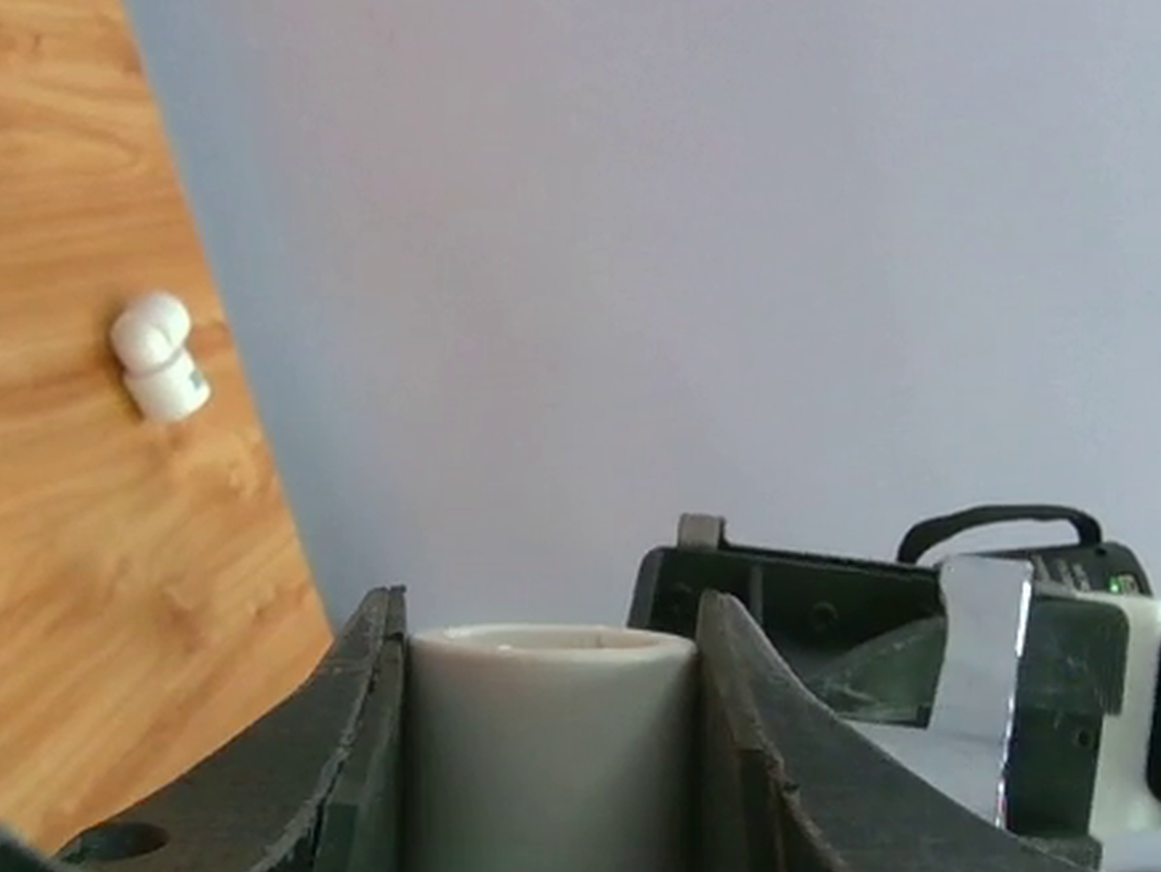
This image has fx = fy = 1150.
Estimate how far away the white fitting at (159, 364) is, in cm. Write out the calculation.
Physical span ~ 6.8 cm
Opposite edges: (140, 295), (175, 418)
Span in pixels = sqrt((175 - 140)**2 + (418 - 295)**2) = 128 px
Depth = focal length * physical span / span in pixels = 1150 * 6.8 / 128 = 61.1 cm
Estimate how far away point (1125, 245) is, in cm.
70.0
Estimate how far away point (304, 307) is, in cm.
80.0
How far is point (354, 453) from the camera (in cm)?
82.3
